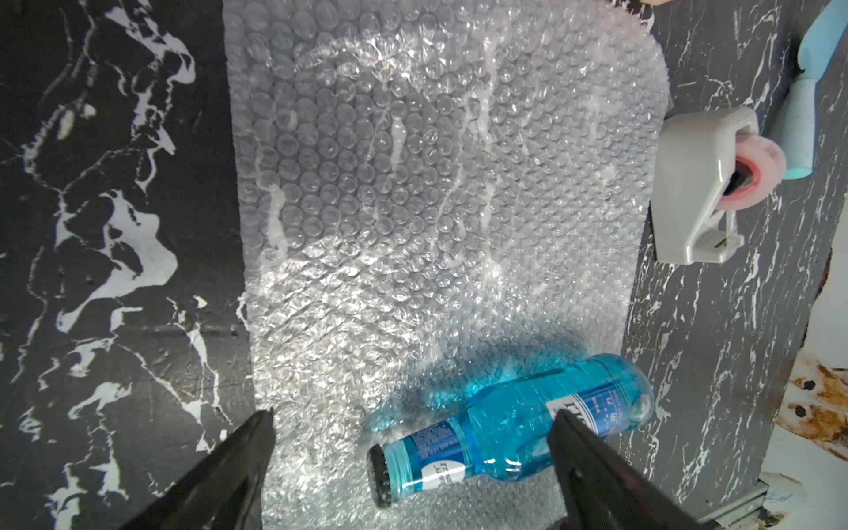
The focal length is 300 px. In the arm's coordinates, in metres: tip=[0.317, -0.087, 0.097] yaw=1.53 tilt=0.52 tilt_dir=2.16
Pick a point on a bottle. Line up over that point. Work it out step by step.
Bottle: pixel (493, 440)
Where the gripper would land: (352, 329)
Offset right in the picture ≈ 0.073 m
Offset up in the picture ≈ -0.063 m
Picture right, in the arm's axes = (cos(yaw), sin(yaw)) = (cos(1.53), sin(1.53)) = (0.041, 0.999)
Picture up, in the arm's axes = (-sin(yaw), cos(yaw)) = (-0.999, 0.041)
Move = offset right × picture right + offset up × picture up = 0.073 × (0.041, 0.999) + (-0.063) × (-0.999, 0.041) = (0.066, 0.070) m
New position = tip + move = (0.317, -0.087) + (0.066, 0.070) = (0.383, -0.017) m
Length of the move = √(0.066² + 0.070²) = 0.096 m
Lined up to begin with (within 0.02 m)? 0.096 ≥ 0.02, so no
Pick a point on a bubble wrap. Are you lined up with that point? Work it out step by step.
Bubble wrap: pixel (445, 133)
Where the gripper would land: (352, 329)
Offset right in the picture ≈ 0.058 m
Offset up in the picture ≈ 0.104 m
Picture right, in the arm's axes = (cos(yaw), sin(yaw)) = (cos(1.53), sin(1.53)) = (0.041, 0.999)
Picture up, in the arm's axes = (-sin(yaw), cos(yaw)) = (-0.999, 0.041)
Move = offset right × picture right + offset up × picture up = 0.058 × (0.041, 0.999) + 0.104 × (-0.999, 0.041) = (-0.102, 0.062) m
New position = tip + move = (0.317, -0.087) + (-0.102, 0.062) = (0.215, -0.025) m
Length of the move = √((-0.102)² + 0.062²) = 0.119 m
Lined up (within 0.02 m)? 0.119 ≥ 0.02, so no
